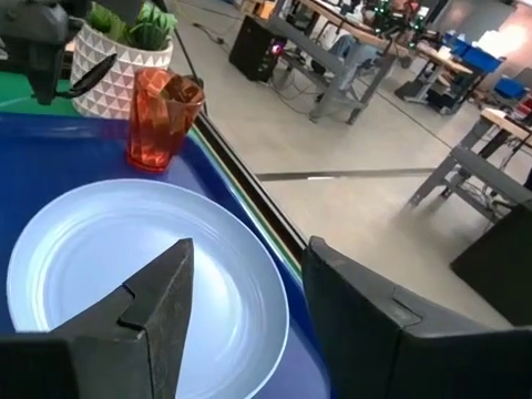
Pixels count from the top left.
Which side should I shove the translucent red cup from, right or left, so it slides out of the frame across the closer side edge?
Right

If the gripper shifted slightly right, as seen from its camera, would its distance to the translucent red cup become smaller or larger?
Larger

